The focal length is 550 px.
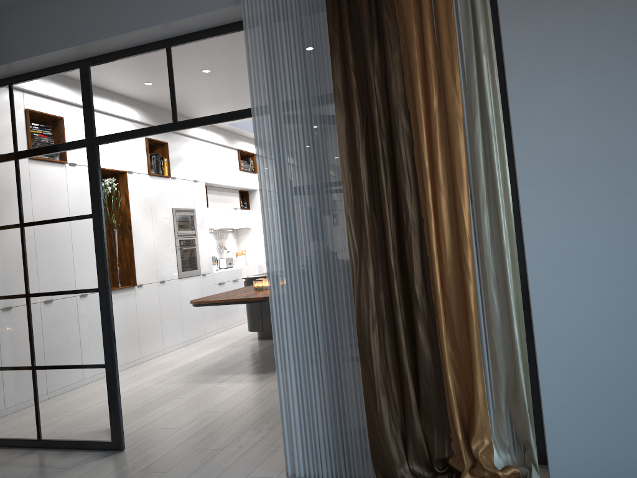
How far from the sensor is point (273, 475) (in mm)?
3105

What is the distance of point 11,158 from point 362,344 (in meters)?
2.98

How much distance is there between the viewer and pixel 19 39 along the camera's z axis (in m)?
3.74

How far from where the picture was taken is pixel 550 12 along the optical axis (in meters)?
2.69

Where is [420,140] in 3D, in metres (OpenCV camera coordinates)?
(0.51, -0.42, 2.75)

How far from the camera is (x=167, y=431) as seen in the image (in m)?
4.08

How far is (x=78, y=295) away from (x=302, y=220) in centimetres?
186

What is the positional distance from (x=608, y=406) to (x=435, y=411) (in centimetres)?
80

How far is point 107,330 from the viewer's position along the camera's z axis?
377 centimetres

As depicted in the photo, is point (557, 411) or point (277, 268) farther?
point (277, 268)

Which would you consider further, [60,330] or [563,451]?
[60,330]

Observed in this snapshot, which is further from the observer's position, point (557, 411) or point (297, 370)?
point (297, 370)

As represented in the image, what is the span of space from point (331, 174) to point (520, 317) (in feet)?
3.97

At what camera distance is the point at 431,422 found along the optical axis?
2740 millimetres

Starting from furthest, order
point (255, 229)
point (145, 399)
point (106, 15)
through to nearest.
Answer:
point (255, 229) > point (145, 399) > point (106, 15)

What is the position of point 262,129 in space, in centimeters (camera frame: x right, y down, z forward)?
(-32, -54, 314)

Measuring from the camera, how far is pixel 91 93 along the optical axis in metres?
3.82

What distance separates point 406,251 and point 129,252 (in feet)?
16.2

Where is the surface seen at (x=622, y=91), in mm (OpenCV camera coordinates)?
(1426, -626, 2589)

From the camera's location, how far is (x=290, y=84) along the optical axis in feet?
10.2

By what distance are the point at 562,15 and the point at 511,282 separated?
4.32 ft

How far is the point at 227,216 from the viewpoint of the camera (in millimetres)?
9796

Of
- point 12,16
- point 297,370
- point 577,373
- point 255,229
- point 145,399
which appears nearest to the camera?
point 577,373
